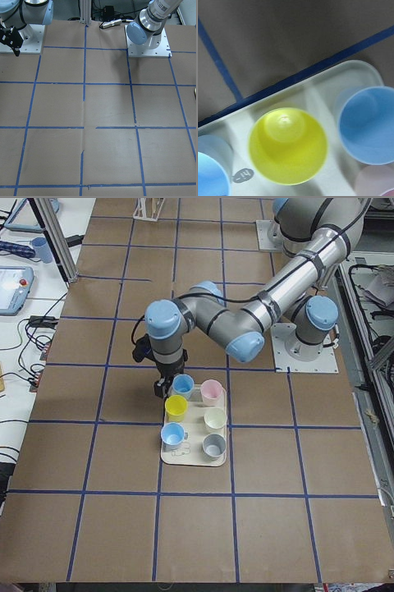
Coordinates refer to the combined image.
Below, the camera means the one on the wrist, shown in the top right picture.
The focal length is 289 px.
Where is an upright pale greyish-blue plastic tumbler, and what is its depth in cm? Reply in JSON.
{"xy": [378, 124], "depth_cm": 31.9}
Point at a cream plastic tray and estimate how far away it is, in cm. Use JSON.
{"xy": [365, 74], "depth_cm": 34.1}
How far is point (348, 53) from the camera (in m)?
0.34
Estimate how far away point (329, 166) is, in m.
0.35
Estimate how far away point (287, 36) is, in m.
0.34
